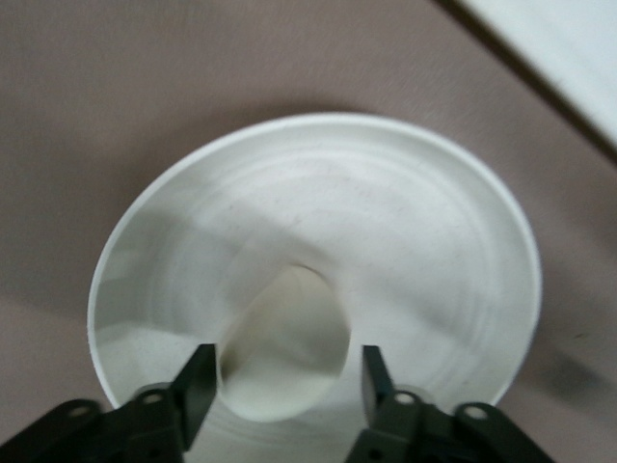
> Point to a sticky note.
I can't spot any sticky note.
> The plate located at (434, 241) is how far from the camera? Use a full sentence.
Measured from the camera, the plate located at (434, 241) is 16.8 cm away.
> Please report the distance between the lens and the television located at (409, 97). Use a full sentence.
There isn't a television in this view.
